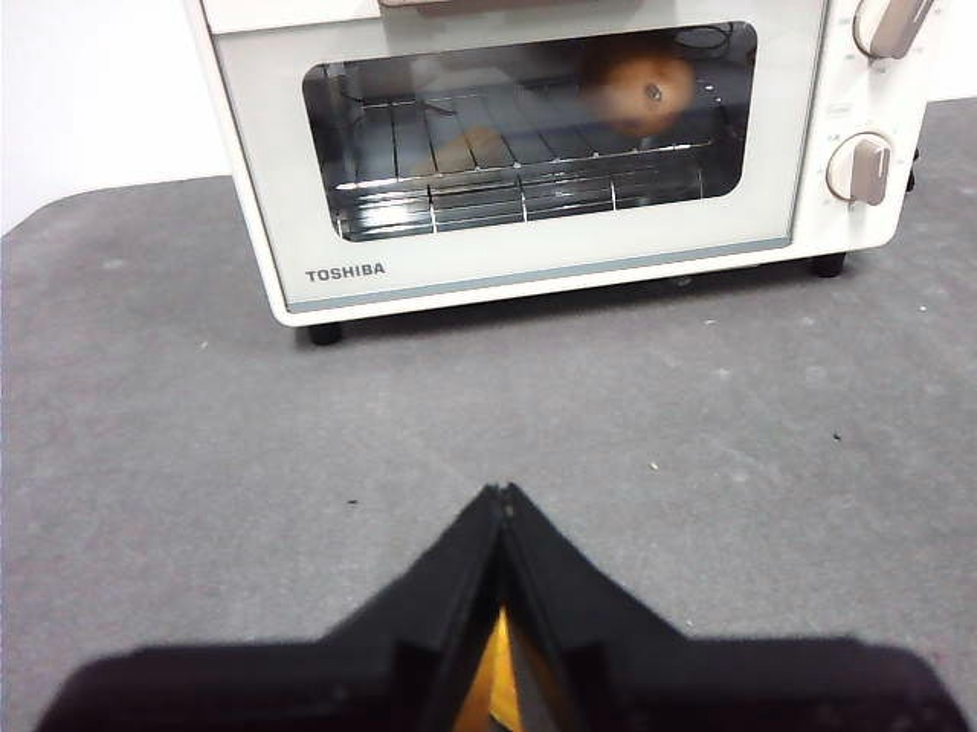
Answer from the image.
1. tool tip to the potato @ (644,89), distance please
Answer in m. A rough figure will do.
around 0.29 m
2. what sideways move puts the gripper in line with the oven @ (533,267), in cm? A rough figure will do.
right 2 cm
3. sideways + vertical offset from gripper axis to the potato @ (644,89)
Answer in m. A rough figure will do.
right 0.07 m; up 0.08 m
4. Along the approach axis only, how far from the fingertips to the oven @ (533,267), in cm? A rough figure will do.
around 29 cm
